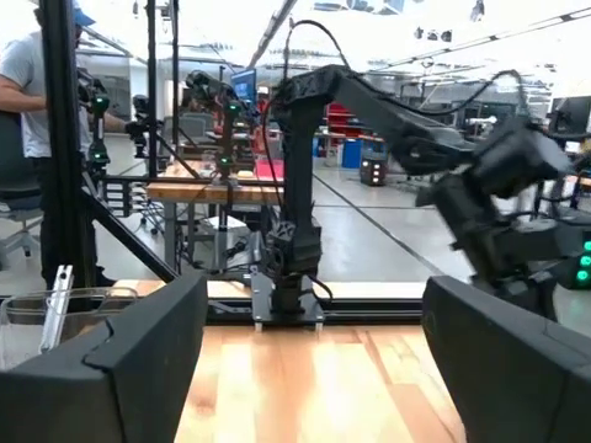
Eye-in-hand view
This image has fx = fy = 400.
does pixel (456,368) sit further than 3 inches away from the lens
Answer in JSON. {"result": true}
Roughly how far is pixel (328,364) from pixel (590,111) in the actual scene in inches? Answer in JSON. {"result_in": 152.5}
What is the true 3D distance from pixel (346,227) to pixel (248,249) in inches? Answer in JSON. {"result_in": 65.2}
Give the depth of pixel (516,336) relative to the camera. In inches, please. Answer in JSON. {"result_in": 2.8}
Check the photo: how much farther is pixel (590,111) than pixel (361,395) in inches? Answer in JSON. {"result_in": 112.8}
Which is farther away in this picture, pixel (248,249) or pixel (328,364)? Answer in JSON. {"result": "pixel (248,249)"}
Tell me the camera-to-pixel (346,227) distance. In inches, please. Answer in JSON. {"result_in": 170.9}
